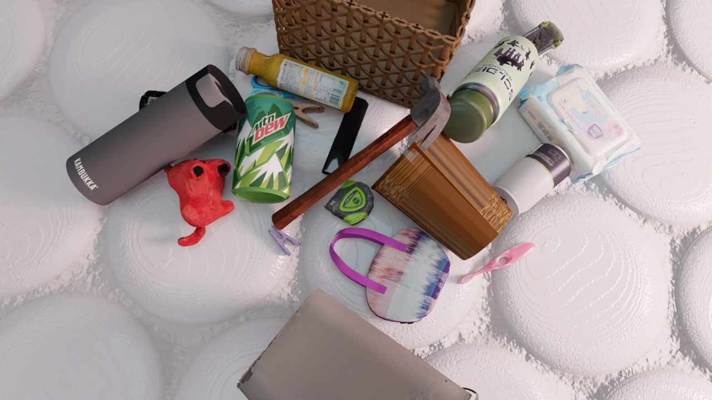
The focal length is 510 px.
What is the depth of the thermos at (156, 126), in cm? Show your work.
Edge pixels: (76, 189), (234, 85)
Real size parallel to the image plane ≈ 26.1 cm
Apparent size = √((234 − 76)² + (189 − 85)²) = 189 px
Distance = focal length × real size ÷ apparent size = 510 × 26.1 ÷ 189 = 70.4 cm
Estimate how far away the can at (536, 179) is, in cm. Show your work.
Edge pixels: (504, 201), (564, 150)
Real size parallel to the image plane ≈ 11.9 cm
Apparent size = √((564 − 504)² + (201 − 150)²) = 79 px
Distance = focal length × real size ÷ apparent size = 510 × 11.9 ÷ 79 = 76.8 cm
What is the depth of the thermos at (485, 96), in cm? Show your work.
Edge pixels: (527, 38), (451, 139)
Real size parallel to the image plane ≈ 18.6 cm
Apparent size = √((527 − 451)² + (139 − 38)²) = 126 px
Distance = focal length × real size ÷ apparent size = 510 × 18.6 ÷ 126 = 75.3 cm
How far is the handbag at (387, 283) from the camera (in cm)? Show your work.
Edge pixels: (333, 261), (450, 262)
Real size parallel to the image plane ≈ 16.9 cm
Apparent size = √((450 − 333)² + (262 − 261)²) = 117 px
Distance = focal length × real size ÷ apparent size = 510 × 16.9 ÷ 117 = 73.7 cm
